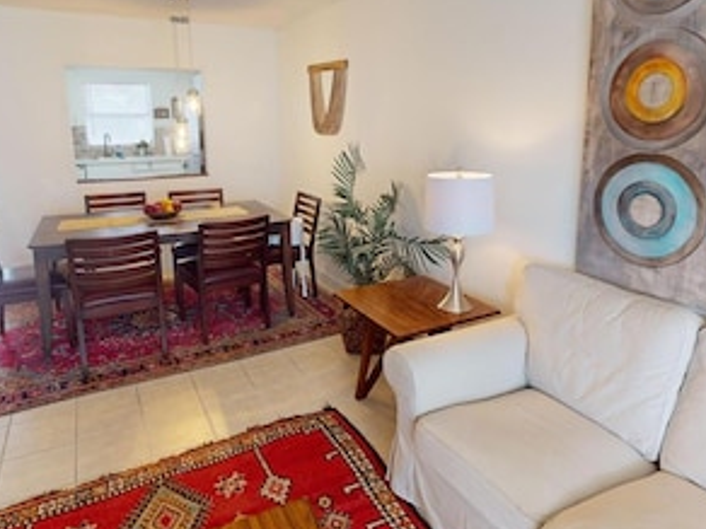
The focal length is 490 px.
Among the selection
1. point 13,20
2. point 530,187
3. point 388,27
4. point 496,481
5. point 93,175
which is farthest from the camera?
point 93,175

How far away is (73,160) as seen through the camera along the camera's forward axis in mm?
4247

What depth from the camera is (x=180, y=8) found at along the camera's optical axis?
3.66 metres

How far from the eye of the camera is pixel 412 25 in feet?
9.36

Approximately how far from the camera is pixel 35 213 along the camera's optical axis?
4219 mm

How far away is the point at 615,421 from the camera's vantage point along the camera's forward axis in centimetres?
172

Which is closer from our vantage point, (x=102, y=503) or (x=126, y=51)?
(x=102, y=503)

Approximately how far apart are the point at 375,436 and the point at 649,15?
6.76ft

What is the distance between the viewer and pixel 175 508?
2.00 meters

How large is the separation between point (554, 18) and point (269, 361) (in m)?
2.39

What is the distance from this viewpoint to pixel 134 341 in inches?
131

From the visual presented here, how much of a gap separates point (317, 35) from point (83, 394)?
3076mm

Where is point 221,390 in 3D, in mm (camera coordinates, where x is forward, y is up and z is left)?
(2779, -652, 716)

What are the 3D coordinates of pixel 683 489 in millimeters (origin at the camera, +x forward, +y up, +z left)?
(1476, -612, -927)

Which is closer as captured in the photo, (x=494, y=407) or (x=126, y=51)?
(x=494, y=407)

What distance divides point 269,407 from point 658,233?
1937 mm

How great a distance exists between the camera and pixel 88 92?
4.26 m

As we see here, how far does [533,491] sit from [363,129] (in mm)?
2660

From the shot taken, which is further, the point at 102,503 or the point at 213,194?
the point at 213,194

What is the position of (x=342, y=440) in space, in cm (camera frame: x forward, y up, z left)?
(236, -77, 5)

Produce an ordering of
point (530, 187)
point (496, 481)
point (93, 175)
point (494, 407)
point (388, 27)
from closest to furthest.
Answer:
1. point (496, 481)
2. point (494, 407)
3. point (530, 187)
4. point (388, 27)
5. point (93, 175)

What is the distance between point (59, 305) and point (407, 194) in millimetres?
2547

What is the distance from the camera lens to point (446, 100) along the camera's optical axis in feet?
8.86
